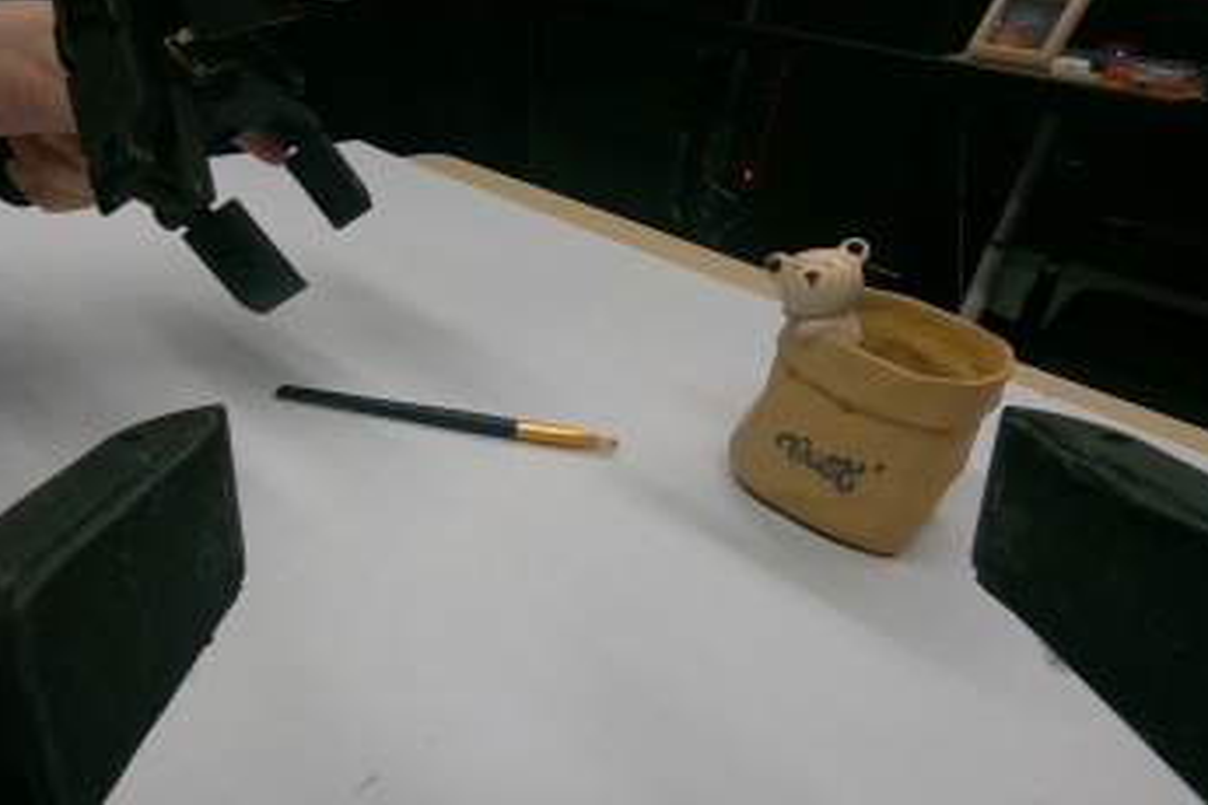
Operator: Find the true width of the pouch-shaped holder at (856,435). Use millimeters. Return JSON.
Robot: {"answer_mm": 72}
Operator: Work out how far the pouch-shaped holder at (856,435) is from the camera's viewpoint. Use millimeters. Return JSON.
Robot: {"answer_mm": 263}
